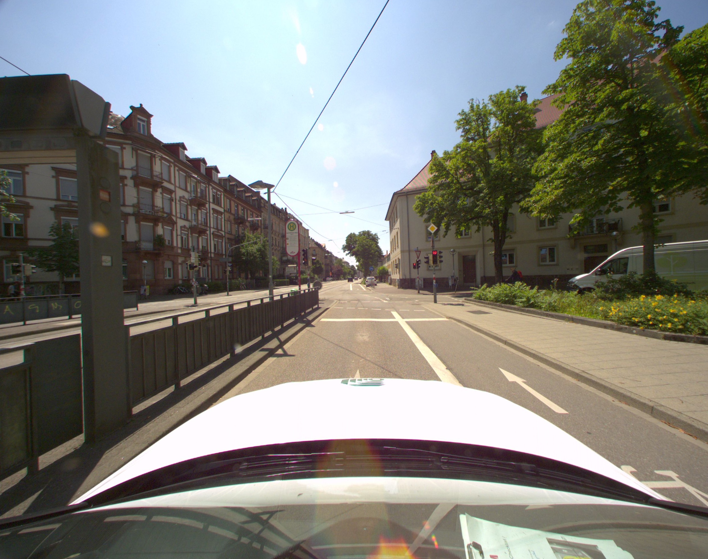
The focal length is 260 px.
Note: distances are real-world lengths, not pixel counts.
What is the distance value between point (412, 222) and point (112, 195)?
2756cm

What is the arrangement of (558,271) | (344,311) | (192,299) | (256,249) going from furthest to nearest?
(256,249) > (192,299) > (558,271) > (344,311)

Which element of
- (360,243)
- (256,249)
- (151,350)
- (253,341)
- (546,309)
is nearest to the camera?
(151,350)

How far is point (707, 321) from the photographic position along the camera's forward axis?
4674 millimetres

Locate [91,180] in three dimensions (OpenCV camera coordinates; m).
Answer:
(-2.40, -0.86, 2.38)

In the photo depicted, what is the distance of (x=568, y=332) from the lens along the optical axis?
6168 millimetres

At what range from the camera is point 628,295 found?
7.32 metres

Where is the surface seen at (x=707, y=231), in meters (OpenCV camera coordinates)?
(21.59, -2.87, 16.43)

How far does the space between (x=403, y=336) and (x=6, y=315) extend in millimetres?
13265

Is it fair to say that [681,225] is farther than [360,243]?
No

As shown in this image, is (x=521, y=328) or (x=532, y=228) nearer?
(x=521, y=328)

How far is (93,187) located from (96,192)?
5cm

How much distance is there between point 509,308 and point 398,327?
17.3ft

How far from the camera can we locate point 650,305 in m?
5.59

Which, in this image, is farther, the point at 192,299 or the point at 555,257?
the point at 192,299

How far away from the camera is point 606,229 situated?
20.0 meters

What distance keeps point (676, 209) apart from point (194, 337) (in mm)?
27372

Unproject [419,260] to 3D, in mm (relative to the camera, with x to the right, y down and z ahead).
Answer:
(5416, -1548, 23663)

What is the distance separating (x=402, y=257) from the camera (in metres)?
28.8

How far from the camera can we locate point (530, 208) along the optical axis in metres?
9.55

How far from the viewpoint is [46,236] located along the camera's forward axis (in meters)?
23.5

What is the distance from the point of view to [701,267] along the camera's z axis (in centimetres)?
982

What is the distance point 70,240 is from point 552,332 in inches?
1271
